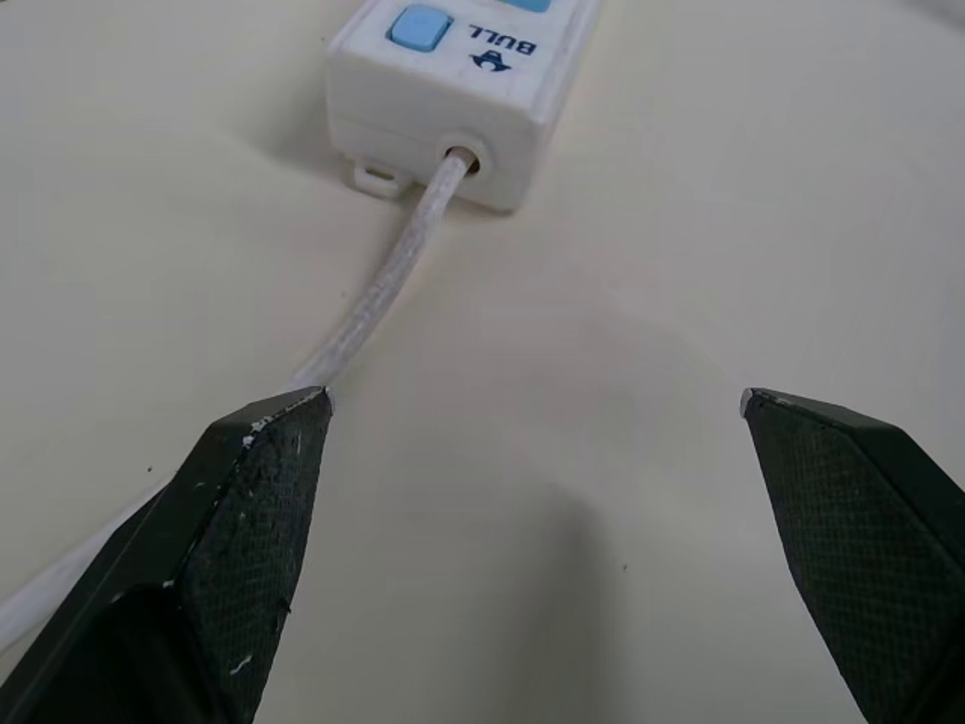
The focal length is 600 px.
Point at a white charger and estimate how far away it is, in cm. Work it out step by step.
Position in the image: (430, 79)
Edge pixels: (327, 105), (561, 105)
Size in the image = 561 - 327 = 234 px
True size ≈ 5.9 cm
Distance = focal length * true size / size in the image = 600 * 5.9 / 234 = 15.1 cm
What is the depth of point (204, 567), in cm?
5.9
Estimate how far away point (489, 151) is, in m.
0.150
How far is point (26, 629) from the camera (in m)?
0.099
